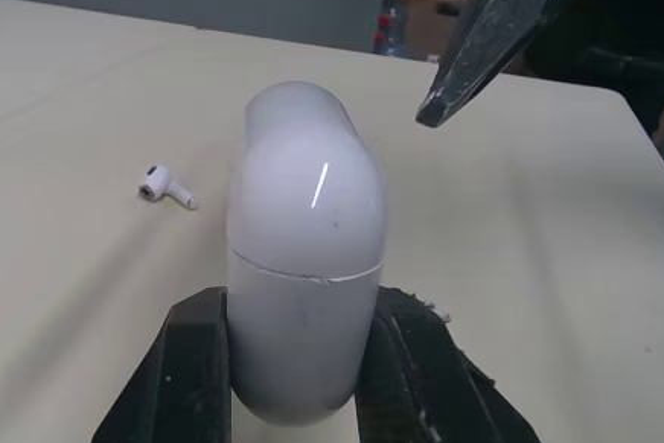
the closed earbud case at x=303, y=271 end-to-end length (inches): 2.0
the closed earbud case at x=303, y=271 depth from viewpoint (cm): 7.0
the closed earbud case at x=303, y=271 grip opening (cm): 1.9
